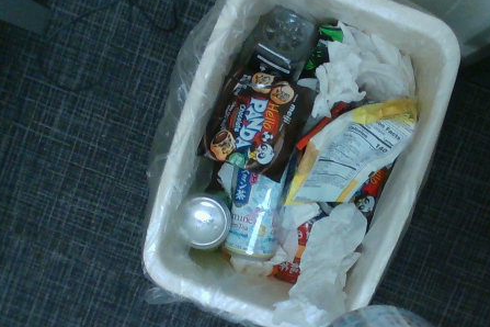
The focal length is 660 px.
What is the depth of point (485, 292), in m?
0.960
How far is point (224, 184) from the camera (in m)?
0.691
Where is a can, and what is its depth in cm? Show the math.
Pixel: (205, 222)
Edge pixels: (206, 194), (206, 249)
Apparent size = 249 - 194 = 55 px
Physical size ≈ 5.6 cm
Distance from the camera = focal length · physical size / apparent size = 660 · 5.6 / 55 = 67.2 cm
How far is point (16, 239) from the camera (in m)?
0.945
